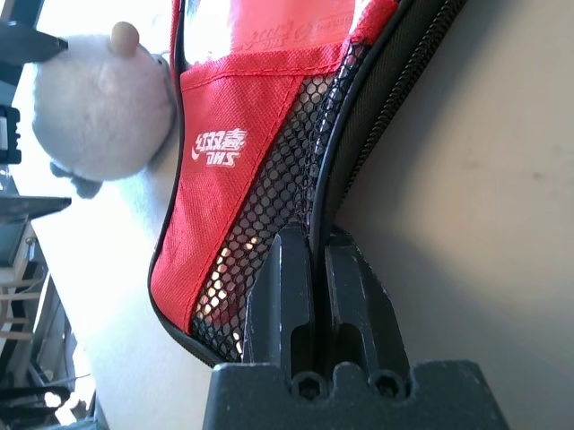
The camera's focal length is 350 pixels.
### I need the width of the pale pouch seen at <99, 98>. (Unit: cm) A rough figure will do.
About 8 cm.

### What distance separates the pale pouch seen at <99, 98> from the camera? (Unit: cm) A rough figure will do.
About 19 cm.

